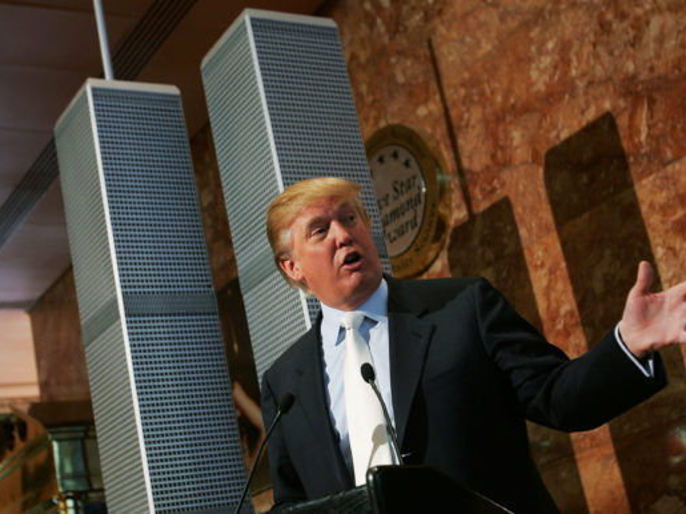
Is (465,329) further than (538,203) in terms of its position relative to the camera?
No

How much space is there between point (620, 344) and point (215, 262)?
553 centimetres

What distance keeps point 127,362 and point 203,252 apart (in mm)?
555

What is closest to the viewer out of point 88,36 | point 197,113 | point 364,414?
point 364,414

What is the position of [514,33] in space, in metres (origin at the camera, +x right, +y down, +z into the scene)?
(0.70, -0.91, 4.54)

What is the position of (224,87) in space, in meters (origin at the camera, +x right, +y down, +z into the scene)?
(-0.46, -0.65, 4.29)

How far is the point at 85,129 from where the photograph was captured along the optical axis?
4.50 meters

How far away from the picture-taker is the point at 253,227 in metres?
4.08

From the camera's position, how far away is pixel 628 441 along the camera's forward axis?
13.0 feet

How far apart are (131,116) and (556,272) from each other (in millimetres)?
1793

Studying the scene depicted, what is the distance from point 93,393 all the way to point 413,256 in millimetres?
1562

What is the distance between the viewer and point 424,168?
16.7ft

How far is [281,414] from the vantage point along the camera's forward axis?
2.43m

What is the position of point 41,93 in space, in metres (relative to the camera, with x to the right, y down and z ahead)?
(-1.78, -0.97, 6.62)

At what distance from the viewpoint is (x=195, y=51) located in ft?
20.9

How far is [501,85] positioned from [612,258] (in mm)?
982

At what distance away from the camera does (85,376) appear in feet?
30.5

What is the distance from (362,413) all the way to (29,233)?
23.1 ft

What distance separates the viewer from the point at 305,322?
3677 millimetres

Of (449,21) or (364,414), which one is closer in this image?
(364,414)

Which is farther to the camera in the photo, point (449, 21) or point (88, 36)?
point (88, 36)

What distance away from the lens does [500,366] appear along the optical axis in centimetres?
222

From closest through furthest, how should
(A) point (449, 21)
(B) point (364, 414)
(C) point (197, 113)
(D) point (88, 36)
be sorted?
(B) point (364, 414) < (A) point (449, 21) < (D) point (88, 36) < (C) point (197, 113)
